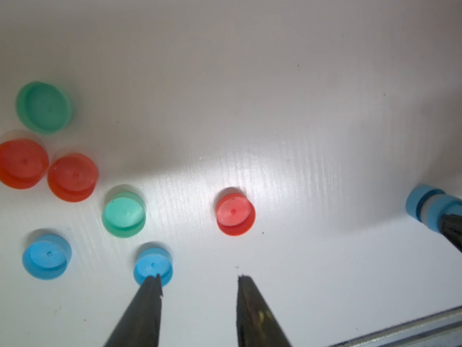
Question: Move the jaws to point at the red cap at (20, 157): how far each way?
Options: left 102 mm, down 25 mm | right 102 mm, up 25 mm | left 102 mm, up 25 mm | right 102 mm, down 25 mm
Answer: left 102 mm, up 25 mm

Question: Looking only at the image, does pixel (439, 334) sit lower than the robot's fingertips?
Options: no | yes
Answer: yes

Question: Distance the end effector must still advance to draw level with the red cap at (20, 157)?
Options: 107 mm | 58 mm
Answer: 58 mm

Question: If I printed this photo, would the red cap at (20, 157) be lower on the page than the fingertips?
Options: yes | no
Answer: no

